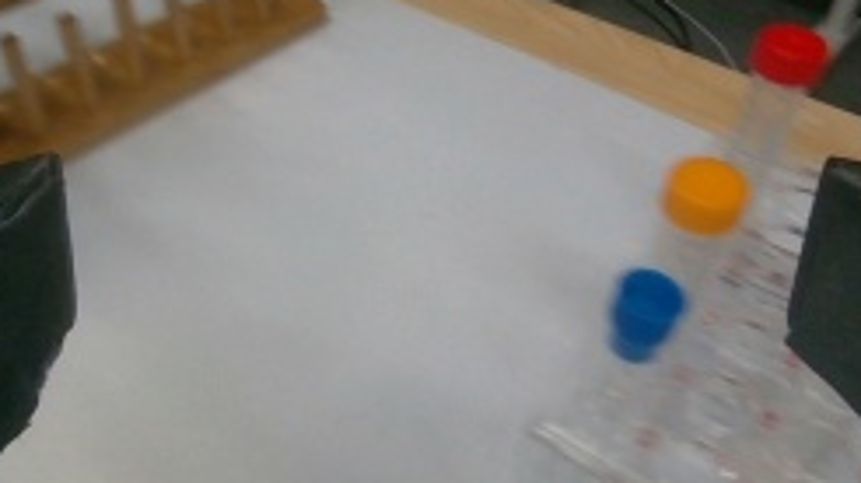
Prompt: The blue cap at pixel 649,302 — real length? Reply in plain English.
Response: About 2.3 centimetres, I think.

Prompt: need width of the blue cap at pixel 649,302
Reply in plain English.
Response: Close to 1.3 centimetres.

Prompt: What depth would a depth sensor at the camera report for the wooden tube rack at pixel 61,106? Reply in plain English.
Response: The wooden tube rack at pixel 61,106 sits about 41.0 centimetres away.

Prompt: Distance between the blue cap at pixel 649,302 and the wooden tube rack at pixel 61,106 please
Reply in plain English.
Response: Close to 32.9 centimetres.

